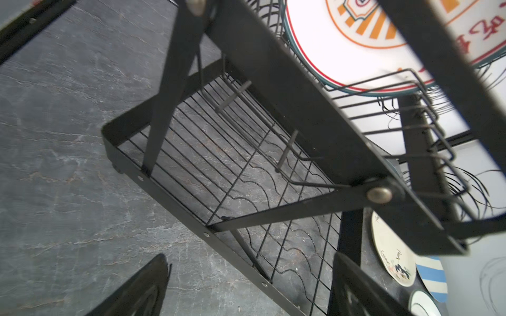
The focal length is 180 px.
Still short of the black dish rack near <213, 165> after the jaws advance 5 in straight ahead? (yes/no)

Yes

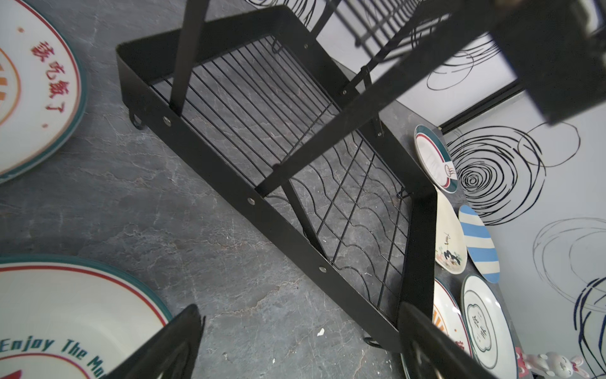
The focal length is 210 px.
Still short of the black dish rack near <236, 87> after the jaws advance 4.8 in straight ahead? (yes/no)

Yes

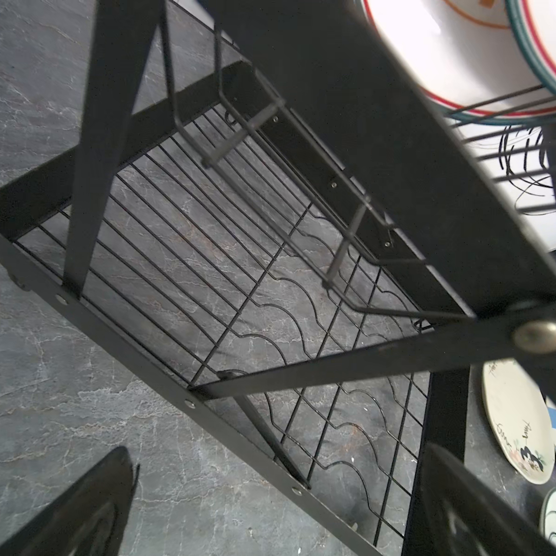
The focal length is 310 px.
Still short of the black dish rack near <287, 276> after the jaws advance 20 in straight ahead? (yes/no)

No

